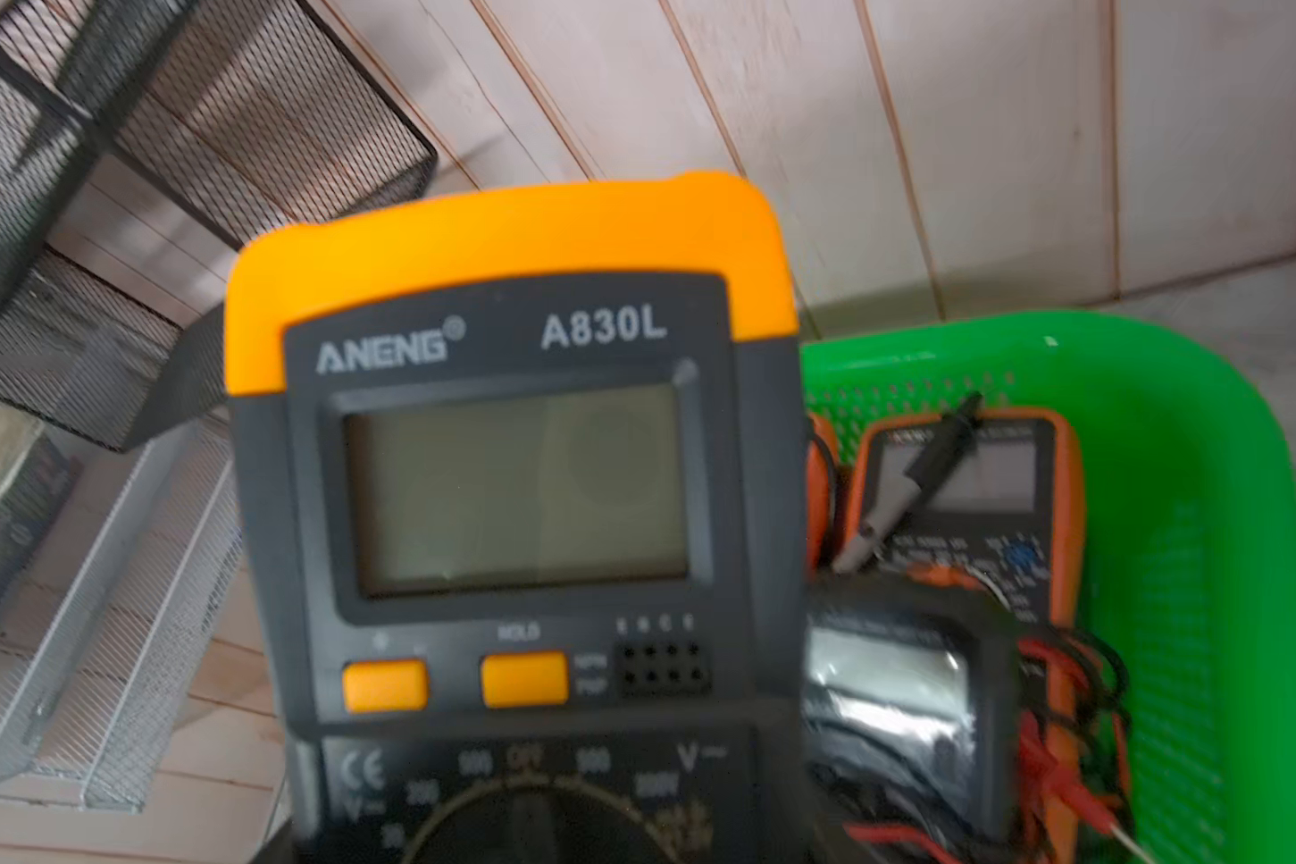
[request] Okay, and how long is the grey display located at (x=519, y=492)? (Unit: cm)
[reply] 3.8
